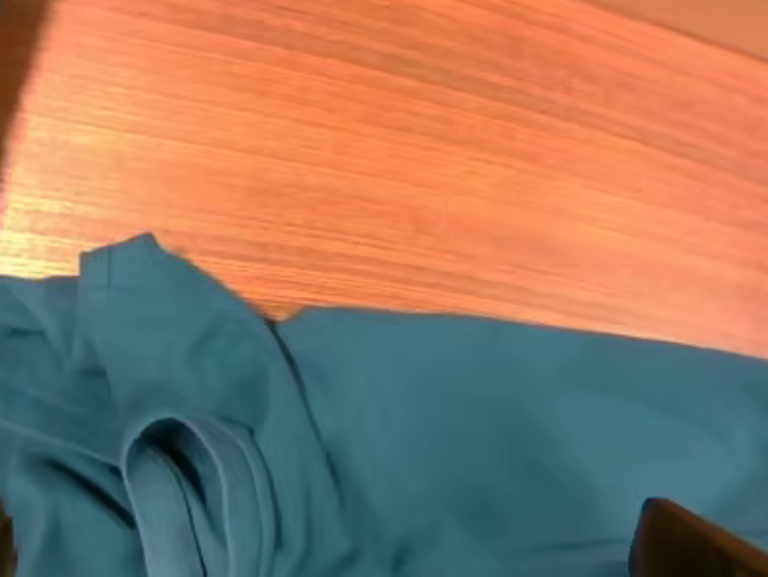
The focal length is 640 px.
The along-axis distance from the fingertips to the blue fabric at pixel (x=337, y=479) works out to 21.5 centimeters.
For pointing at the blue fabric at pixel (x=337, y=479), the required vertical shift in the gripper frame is down.
